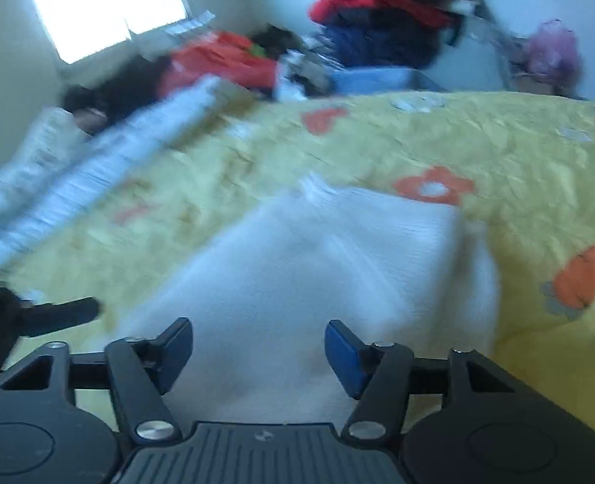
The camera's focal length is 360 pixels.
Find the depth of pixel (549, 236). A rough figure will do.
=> 27 centimetres
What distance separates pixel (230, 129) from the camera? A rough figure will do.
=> 69 centimetres
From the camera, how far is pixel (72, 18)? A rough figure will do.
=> 156 centimetres
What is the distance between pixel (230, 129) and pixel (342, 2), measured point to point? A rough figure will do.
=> 126 centimetres
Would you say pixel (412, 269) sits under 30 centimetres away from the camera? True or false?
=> true
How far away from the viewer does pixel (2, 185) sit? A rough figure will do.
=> 55 centimetres
